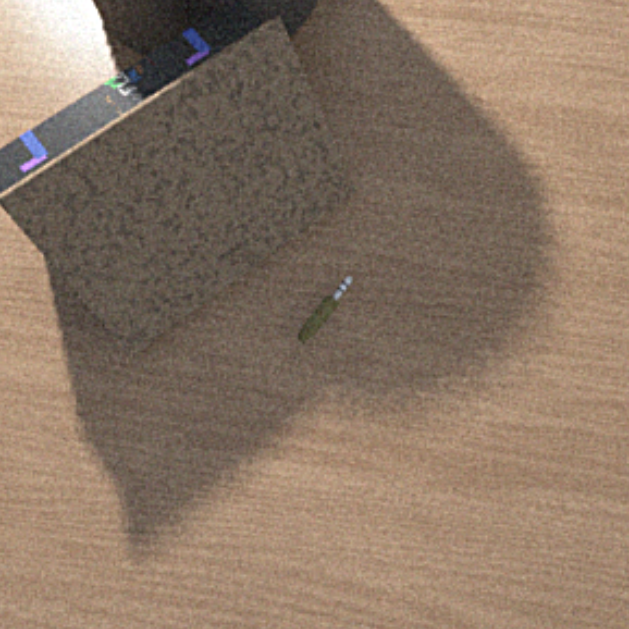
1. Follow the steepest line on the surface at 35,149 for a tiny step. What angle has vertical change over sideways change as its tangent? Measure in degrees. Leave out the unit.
0
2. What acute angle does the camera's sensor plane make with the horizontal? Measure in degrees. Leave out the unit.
17
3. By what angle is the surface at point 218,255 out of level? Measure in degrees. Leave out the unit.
47
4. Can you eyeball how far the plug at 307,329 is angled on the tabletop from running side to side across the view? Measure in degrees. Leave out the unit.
53
